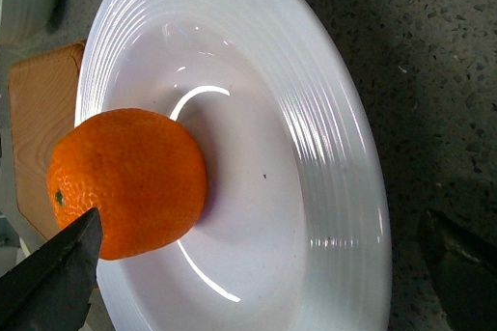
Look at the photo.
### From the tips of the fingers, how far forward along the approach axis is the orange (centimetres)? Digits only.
4.9

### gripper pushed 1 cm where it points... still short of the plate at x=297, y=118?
Yes.

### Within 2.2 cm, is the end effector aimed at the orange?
No.

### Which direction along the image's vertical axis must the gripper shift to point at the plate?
up

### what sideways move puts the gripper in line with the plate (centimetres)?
1.5 to the right

